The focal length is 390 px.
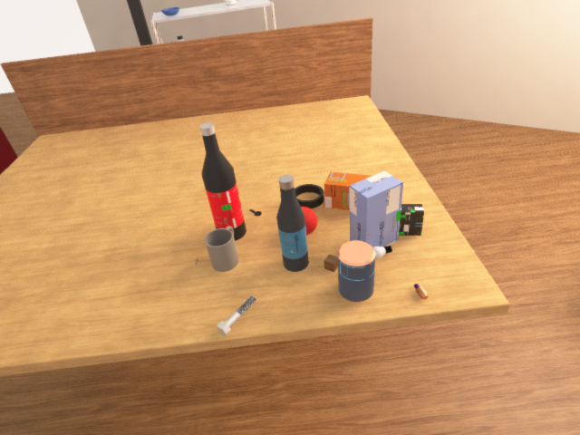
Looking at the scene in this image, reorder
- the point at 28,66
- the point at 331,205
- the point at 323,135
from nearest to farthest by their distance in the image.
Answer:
the point at 331,205 < the point at 323,135 < the point at 28,66

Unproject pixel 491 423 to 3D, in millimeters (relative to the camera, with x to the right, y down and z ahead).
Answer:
(662, 677, 1290)

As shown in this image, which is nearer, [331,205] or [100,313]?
[100,313]

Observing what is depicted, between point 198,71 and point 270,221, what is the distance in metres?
0.878

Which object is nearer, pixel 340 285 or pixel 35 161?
pixel 340 285

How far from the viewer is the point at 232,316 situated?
785 millimetres

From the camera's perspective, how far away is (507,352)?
58.53 inches

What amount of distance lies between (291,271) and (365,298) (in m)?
0.184

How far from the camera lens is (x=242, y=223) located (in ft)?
3.280

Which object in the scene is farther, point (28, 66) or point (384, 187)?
point (28, 66)

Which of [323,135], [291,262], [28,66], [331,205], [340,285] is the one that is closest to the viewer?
[340,285]

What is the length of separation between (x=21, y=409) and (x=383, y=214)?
5.125 feet

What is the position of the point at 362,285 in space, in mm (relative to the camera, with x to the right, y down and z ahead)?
(144, 135, 777)

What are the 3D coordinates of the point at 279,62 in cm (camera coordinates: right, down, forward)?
(-4.3, -63.2, 160.7)

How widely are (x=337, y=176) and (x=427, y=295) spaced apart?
411 millimetres

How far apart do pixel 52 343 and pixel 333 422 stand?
3.093 feet

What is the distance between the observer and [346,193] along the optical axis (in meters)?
1.033

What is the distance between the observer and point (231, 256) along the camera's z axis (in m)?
0.905

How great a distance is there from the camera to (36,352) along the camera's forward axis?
2.576 feet

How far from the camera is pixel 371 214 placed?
84.5 cm

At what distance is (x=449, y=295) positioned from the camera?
0.799 meters

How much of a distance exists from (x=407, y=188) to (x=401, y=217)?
21.9 centimetres

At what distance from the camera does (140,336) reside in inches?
31.21
